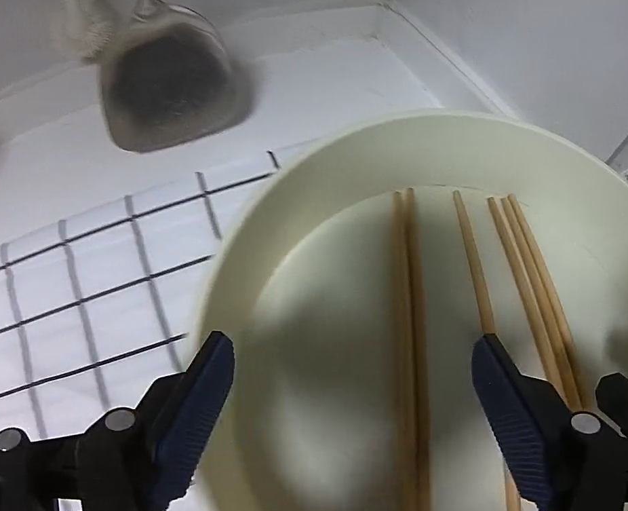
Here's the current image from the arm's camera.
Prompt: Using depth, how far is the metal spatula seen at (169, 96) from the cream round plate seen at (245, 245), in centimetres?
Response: Best guess: 13.6 cm.

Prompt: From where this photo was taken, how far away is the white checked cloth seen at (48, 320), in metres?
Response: I'd estimate 0.213 m.

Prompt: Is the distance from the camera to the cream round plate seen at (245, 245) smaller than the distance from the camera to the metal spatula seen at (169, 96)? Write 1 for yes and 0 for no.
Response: 1

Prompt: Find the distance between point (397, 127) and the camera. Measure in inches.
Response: 8.2 in or so.

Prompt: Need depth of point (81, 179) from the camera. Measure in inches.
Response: 10.6 in.

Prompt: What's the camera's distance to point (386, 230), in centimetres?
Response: It's roughly 23.7 cm from the lens.

